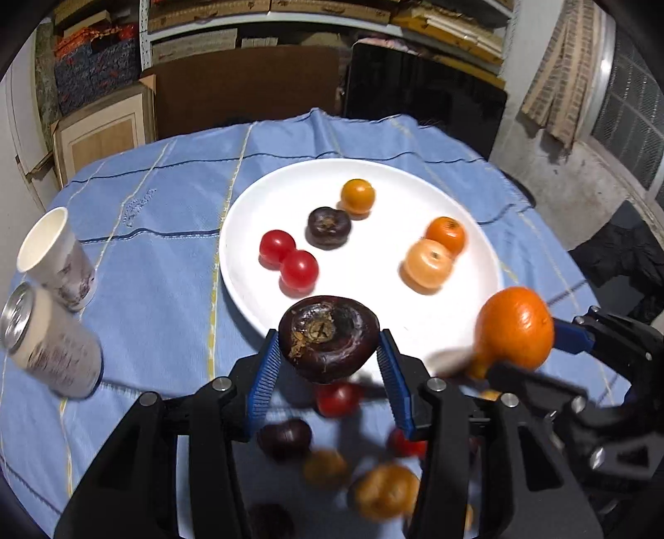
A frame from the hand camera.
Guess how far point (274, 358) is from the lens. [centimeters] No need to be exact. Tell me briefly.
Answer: Relative to the camera, point (274, 358) sits at a depth of 10 centimeters.
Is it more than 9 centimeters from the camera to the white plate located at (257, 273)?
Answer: yep
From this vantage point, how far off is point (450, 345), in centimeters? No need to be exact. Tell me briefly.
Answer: From where the picture was taken, point (450, 345) is about 17 centimeters away.
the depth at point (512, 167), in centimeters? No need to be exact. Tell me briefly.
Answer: Point (512, 167) sits 119 centimeters from the camera.
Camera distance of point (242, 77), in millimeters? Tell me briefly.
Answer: From where the picture was taken, point (242, 77) is about 800 millimeters away.
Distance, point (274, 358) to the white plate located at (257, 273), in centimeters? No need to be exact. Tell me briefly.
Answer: Measured in 3D, the distance from point (274, 358) to the white plate located at (257, 273) is 11 centimeters.
